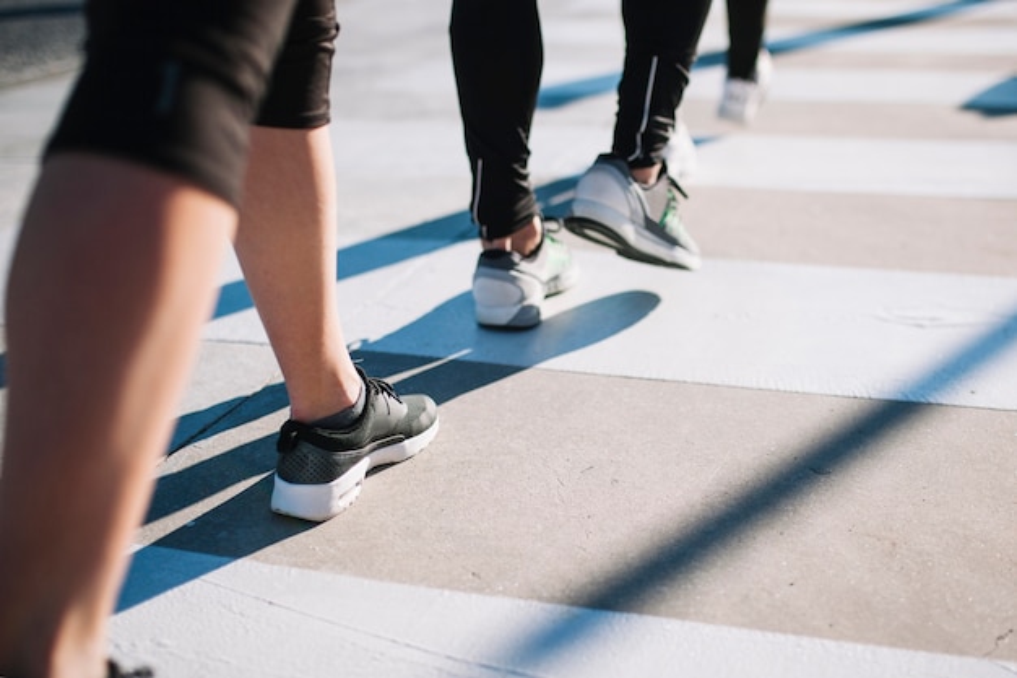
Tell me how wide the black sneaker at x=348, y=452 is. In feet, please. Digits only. 0.4
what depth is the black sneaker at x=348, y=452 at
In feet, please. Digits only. 6.0
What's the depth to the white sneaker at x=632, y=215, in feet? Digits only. 7.6
